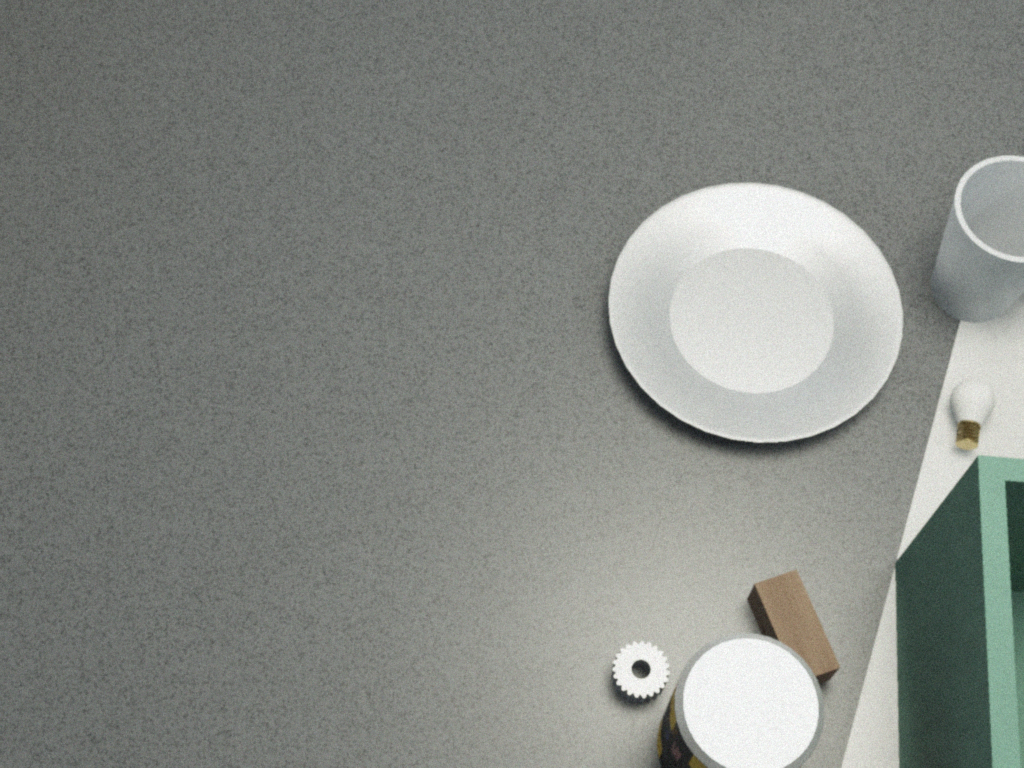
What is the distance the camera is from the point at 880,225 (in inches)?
37.25

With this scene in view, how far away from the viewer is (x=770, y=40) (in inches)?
39.79

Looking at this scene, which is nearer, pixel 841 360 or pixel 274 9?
pixel 841 360

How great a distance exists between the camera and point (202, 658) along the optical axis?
32.52 inches

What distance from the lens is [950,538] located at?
0.73 meters

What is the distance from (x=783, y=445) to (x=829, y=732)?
176 millimetres

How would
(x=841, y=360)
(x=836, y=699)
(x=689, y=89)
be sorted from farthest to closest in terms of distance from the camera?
(x=689, y=89)
(x=841, y=360)
(x=836, y=699)

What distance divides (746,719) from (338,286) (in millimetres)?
395

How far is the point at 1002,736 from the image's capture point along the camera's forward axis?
2.086 ft

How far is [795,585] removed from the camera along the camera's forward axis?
0.81 m

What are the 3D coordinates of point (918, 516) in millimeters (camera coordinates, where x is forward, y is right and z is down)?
(859, 244, 80)

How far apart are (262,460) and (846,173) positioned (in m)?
0.43

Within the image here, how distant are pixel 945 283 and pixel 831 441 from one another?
0.405 ft

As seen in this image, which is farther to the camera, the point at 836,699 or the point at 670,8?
the point at 670,8

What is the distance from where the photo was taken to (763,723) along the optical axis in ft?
2.29

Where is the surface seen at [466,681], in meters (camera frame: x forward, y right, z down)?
(0.820, -0.026, 0.171)

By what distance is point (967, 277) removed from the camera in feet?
2.83
